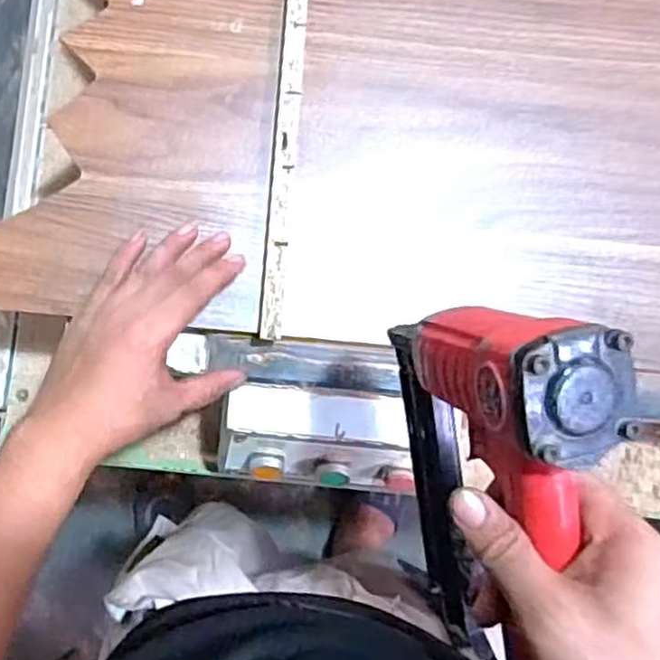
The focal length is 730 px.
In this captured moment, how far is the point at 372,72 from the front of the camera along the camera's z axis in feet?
1.914

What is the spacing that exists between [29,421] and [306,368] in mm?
215

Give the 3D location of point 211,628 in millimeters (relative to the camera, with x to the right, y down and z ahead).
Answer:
(-76, 180, 438)

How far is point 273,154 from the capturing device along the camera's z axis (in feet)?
1.830

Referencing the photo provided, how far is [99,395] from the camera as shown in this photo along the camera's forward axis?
1.522 feet

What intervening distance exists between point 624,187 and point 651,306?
0.093m

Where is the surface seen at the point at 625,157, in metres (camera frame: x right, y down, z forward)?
(0.217, -0.133, 0.609)

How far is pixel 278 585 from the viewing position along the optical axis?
59.7 cm

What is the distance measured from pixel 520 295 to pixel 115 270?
30.8 centimetres

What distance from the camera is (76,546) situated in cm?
132.7

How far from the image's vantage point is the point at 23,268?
20.70 inches

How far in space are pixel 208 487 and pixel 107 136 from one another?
929 mm

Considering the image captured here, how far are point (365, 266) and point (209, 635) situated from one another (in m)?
0.286

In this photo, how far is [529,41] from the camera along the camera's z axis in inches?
23.82

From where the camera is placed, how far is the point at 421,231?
1.909 feet

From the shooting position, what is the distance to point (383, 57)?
23.11 inches

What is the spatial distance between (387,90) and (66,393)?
339 millimetres

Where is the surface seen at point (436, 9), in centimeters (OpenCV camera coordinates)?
(7.7, -25.5, 59.8)
